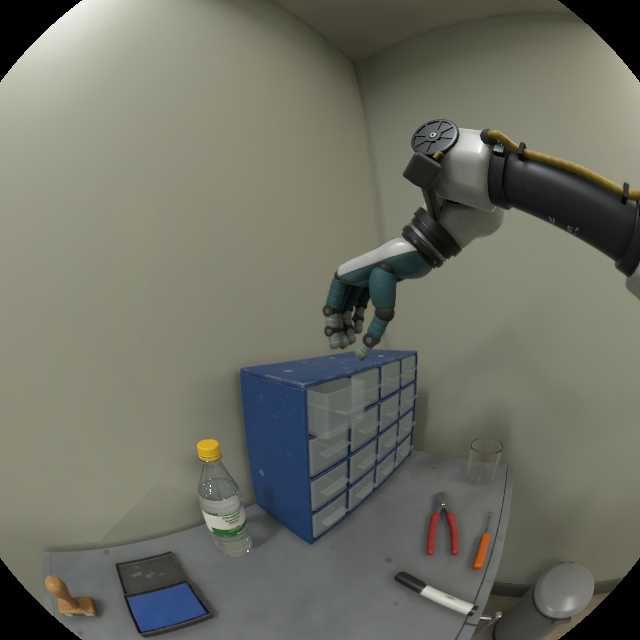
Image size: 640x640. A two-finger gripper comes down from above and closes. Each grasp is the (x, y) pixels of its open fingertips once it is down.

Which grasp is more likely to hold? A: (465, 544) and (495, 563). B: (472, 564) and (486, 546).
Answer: A

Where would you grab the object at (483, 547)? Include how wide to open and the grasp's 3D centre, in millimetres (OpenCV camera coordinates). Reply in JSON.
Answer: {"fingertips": [[469, 552], [490, 554]], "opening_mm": 37, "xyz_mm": [251, 366, 183]}

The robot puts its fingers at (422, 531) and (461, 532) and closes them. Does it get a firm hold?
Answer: Yes

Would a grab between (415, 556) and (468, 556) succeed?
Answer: No

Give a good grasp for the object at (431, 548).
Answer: [[423, 521], [460, 521]]

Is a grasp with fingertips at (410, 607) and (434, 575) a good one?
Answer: Yes

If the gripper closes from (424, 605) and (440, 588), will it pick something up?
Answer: Yes

